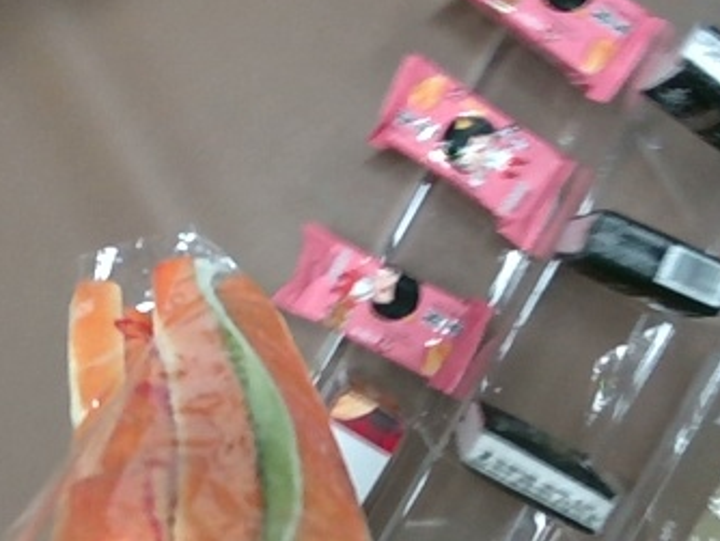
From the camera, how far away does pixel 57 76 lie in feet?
1.846

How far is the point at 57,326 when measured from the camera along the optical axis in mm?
557

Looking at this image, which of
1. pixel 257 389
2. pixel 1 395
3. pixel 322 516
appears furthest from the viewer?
pixel 1 395

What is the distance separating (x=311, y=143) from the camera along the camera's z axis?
0.560 meters

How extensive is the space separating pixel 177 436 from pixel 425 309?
37.4 centimetres

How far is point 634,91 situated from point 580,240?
180mm

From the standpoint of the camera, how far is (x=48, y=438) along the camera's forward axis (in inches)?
21.83

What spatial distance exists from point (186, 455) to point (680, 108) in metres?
0.396

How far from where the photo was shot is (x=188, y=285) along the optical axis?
160 mm

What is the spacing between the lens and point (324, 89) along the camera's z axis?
0.561 m

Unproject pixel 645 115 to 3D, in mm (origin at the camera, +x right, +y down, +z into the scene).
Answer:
(181, -99, 556)

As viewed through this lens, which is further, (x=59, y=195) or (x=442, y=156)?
(x=59, y=195)

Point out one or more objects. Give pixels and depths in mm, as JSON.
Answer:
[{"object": "sandwich", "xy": [205, 496], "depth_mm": 112}]

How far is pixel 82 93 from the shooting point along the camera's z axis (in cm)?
56.2

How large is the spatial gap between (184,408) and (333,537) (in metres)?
0.034

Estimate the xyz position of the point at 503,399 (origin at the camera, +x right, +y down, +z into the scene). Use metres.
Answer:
(0.092, 0.085, 0.551)

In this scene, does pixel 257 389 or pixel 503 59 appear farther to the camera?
pixel 503 59

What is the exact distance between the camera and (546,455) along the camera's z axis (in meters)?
0.416
